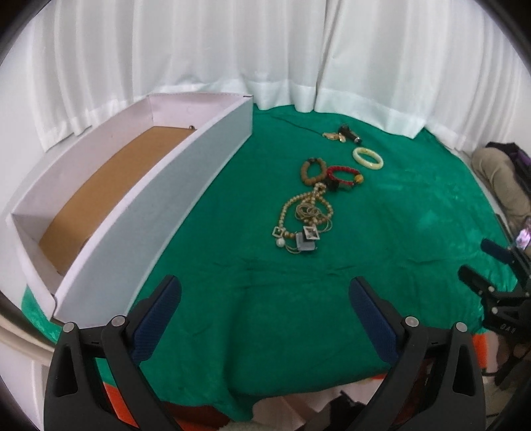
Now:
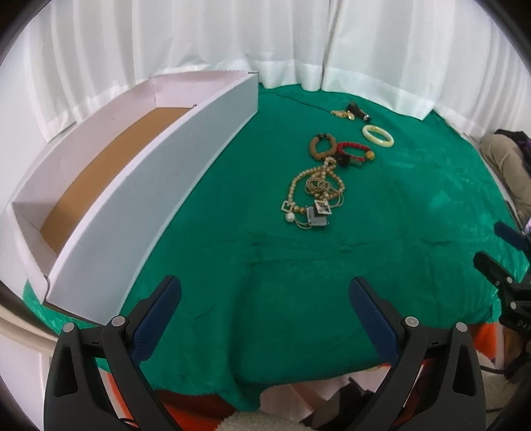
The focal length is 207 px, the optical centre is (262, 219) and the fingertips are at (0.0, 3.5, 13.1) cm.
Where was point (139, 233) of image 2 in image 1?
[139, 256]
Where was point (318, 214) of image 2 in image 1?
[307, 240]
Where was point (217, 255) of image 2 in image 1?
[213, 277]
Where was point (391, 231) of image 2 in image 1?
[377, 253]
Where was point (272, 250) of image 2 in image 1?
[263, 274]
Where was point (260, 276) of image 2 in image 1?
[252, 297]
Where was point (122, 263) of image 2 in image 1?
[123, 283]
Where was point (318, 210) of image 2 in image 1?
[307, 236]
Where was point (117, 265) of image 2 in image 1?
[118, 286]
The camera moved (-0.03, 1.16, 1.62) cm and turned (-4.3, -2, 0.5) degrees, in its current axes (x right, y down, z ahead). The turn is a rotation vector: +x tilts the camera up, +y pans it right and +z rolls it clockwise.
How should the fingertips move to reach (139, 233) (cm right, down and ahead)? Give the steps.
Match in image 1: (139, 256)
Lens distortion: too large to triangulate
Depth by eye: about 18.3 cm
Right of the camera: about -12.6 cm
Down from the camera: about 1.5 cm
From the fingertips = (right, down, depth) - fingertips = (-12.6, 1.5, 18.3) - (0.0, 3.5, 13.1) = (-12.6, -2.0, 5.2) cm
Between the fingers? no
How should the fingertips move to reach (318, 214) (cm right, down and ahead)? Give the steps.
Match in image 1: (307, 240)
Lens distortion: small
Without the rotation = (307, 240) rotated by (4.3, 2, -0.5) degrees = (315, 224)
Disparity in y = 224 - 214 = 10 px
Pixels from centre = 224 - 219 = 5 px
Depth = (focal length * move down - pixels from centre * move ahead) / disparity = (207 * 1.16 - 5 * 1.62) / 10 = (240.12 - 8.1) / 10 = 232.02 / 10 = 23.2 cm
Right of the camera: about 6.5 cm
Down from the camera: about -0.6 cm
From the fingertips = (right, down, depth) - fingertips = (6.5, -0.6, 23.2) - (0.0, 3.5, 13.1) = (6.5, -4.1, 10.1) cm
Between the fingers? no
